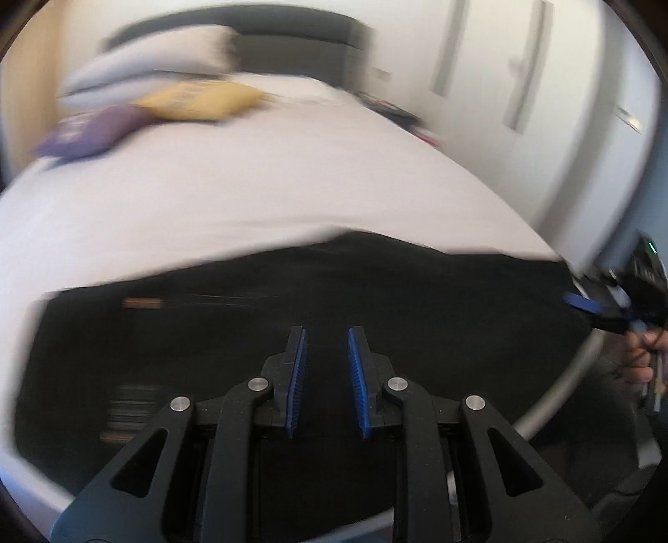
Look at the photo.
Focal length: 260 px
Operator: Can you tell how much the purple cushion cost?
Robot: No, I can't tell its price from this photo.
Operator: How far back from the lens is the white bed near (234,201)? Use centimetres.
Robot: Approximately 42.4 cm.
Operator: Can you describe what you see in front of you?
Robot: A large piece of black fabric is spread across the near end of a bed with white bedding, and pillows and cushions are gathered by a grey headboard. White cabinet doors stand on the right, where a hand is holding another gripper-like device. My own two gripper fingers, with blue inner pads, are open in the foreground.
Operator: I want to know how far the yellow cushion near (201,100) is from the camera. Use centimetres.
Robot: Approximately 68.9 cm.
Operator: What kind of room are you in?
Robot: A bedroom.
